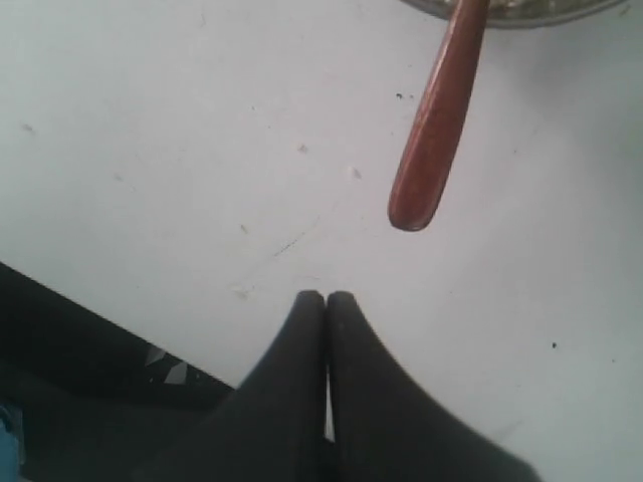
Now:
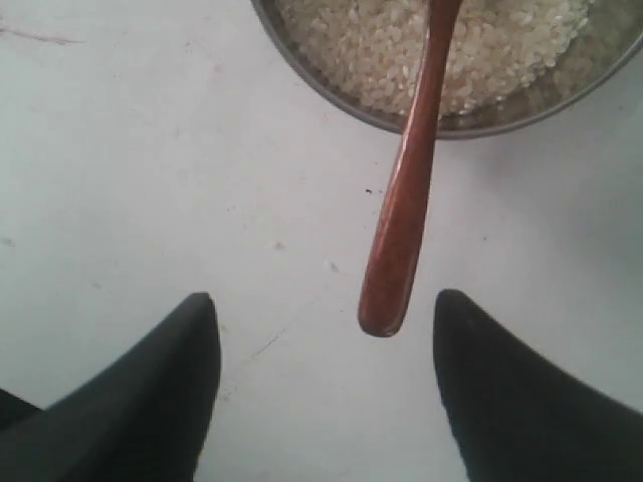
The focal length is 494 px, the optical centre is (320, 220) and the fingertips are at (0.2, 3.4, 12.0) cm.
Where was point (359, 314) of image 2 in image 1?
[389, 208]
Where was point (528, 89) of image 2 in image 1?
out of view
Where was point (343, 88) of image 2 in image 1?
out of view
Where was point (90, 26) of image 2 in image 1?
out of view
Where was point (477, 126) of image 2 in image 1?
[528, 17]
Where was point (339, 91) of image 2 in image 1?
out of view
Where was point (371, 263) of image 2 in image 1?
[406, 155]
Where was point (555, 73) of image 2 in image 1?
out of view
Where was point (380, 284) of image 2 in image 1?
[414, 176]
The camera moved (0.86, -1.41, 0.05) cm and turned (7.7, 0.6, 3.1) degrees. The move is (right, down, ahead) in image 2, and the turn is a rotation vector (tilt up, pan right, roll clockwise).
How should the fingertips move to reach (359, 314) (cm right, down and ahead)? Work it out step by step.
In image 1: (389, 208)
Lens distortion: small
Corrected for the turn = (389, 208) rotated by (-7.7, -0.6, -3.1) degrees = (385, 271)
Shift in y = 271 - 314 = -43 px
Pixels from centre = 271 - 220 = 51 px
Depth = (focal length * move down - pixels from centre * move ahead) / shift = (494 * (-1.41) - 51 * 0.05) / (-43) = (-696.54 - 2.55) / (-43) = -699.09 / (-43) = 16.3 cm
Right of the camera = (x - centre x) * depth / focal length = (359 - 320) * 16.3 / 494 = 1.3 cm
Down from the camera = (y - centre y) * depth / focal length = (314 - 220) * 16.3 / 494 = 3.1 cm
From the fingertips = (right, down, depth) - fingertips = (1.3, 3.1, 16.3) - (0.2, 3.4, 12.0) = (1.1, -0.3, 4.3) cm
Between the fingers? no
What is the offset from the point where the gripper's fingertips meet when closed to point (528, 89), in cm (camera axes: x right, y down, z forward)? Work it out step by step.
In image 1: out of view, so can't triangulate
Estimated depth ≈ 17.5 cm
Right of the camera = (x - centre x) * depth / focal length = (528 - 320) * 17.5 / 494 = 7.4 cm
Down from the camera = (y - centre y) * depth / focal length = (89 - 220) * 17.5 / 494 = -4.6 cm
From the fingertips = (right, down, depth) - fingertips = (7.4, -4.6, 17.5) - (0.2, 3.4, 12.0) = (7.2, -8.0, 5.5) cm
Between the fingers? no
